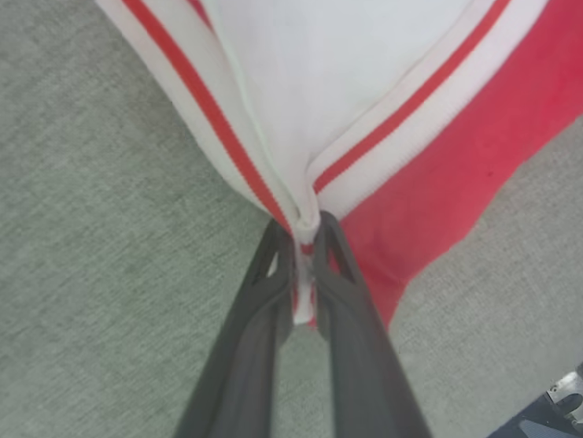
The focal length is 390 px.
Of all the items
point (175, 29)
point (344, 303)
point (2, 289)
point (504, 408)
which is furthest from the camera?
point (504, 408)

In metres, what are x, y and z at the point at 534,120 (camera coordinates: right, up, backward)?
(0.077, 0.031, -0.113)

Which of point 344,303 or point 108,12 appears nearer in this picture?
point 344,303

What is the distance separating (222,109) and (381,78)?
45 mm

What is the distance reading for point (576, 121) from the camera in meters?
0.12

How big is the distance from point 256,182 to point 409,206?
47mm

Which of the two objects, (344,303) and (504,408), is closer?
(344,303)

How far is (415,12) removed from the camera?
0.10m

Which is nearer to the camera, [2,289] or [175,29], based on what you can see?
[175,29]

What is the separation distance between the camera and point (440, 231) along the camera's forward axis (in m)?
0.12

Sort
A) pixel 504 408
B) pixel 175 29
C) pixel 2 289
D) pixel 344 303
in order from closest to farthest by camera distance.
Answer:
pixel 344 303 → pixel 175 29 → pixel 2 289 → pixel 504 408

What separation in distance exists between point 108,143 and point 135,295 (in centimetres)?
4.5

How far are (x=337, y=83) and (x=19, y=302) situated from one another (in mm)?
112

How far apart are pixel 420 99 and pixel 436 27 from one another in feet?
0.07

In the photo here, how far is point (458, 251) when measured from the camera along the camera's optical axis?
0.13 metres

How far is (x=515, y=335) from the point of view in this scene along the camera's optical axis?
0.14m

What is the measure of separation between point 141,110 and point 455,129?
89 mm

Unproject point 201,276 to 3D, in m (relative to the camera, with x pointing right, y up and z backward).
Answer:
(-0.027, -0.017, -0.120)

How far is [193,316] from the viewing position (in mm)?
124

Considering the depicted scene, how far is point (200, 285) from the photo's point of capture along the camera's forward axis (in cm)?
12.1

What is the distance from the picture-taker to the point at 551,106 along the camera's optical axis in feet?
0.37

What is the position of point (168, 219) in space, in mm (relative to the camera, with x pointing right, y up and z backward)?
(-35, 0, -113)

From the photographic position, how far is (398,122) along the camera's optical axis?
0.349ft
